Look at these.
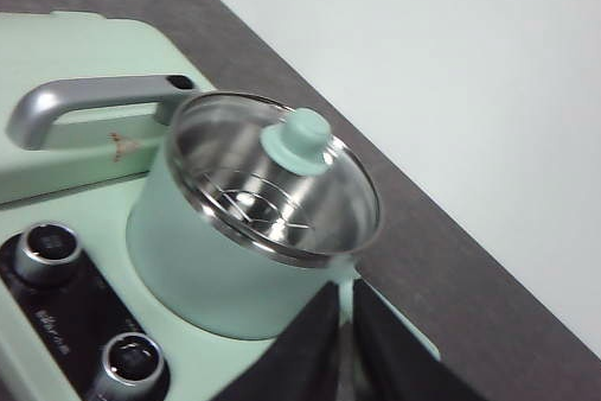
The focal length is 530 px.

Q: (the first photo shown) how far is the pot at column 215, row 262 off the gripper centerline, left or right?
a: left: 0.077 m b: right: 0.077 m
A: a: left: 0.077 m
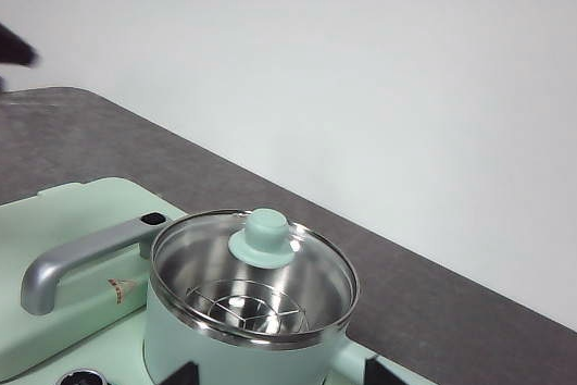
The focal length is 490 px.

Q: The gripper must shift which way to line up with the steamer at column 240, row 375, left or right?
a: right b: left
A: b: left
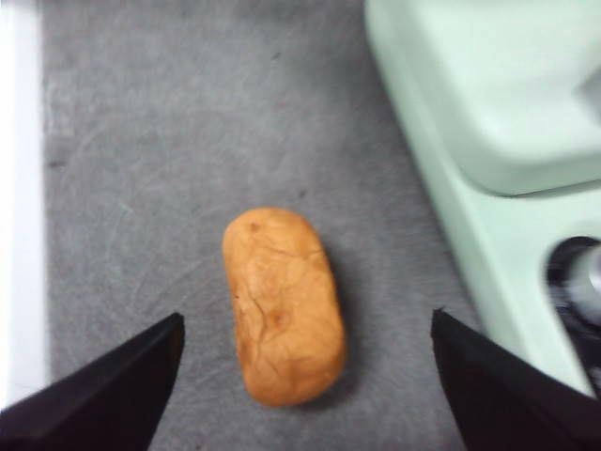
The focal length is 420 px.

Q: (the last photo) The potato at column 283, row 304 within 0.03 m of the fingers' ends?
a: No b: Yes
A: a: No
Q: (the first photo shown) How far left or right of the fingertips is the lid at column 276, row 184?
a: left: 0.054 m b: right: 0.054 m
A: a: left: 0.054 m
